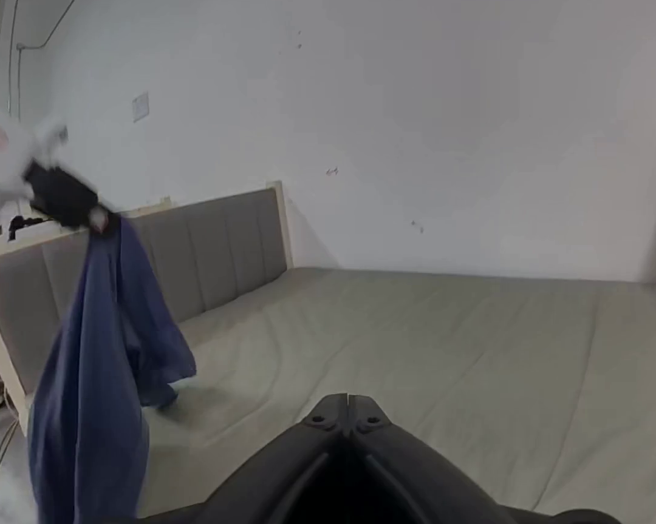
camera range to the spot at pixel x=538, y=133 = 89.7 cm
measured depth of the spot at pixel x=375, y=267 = 135.5 cm
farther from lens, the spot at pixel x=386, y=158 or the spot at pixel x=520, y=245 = the spot at pixel x=386, y=158
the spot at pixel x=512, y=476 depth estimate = 35.3 cm
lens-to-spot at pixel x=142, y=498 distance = 38.1 cm
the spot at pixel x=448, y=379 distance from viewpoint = 59.7 cm
